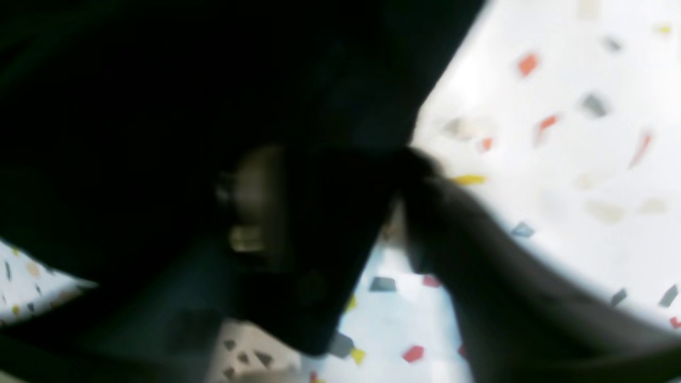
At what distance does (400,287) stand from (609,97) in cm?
8.9

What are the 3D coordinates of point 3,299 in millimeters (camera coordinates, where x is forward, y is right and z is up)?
(165, -195, -62)

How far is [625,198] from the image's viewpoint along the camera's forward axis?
0.092 m

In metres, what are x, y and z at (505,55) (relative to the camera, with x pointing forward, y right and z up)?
(0.090, 0.051, 0.043)

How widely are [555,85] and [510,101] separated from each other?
0.013 metres

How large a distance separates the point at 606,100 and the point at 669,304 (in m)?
0.072

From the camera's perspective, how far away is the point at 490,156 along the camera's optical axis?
0.320 ft

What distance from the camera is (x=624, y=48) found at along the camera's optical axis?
84 mm

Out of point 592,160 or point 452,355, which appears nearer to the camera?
point 592,160

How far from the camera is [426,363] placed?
118 millimetres

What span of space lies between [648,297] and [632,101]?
0.216 ft

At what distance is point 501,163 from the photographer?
0.097 m

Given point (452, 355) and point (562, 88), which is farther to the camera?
point (452, 355)

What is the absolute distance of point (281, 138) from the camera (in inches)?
3.91

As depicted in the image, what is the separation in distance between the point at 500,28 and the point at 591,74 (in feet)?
0.100

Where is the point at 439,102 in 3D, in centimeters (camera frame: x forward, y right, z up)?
(9.2, 3.1, 2.8)

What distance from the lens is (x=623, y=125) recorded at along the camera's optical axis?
0.289 ft

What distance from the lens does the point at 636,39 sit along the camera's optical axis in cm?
8.3

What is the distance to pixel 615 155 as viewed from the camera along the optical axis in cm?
9.0
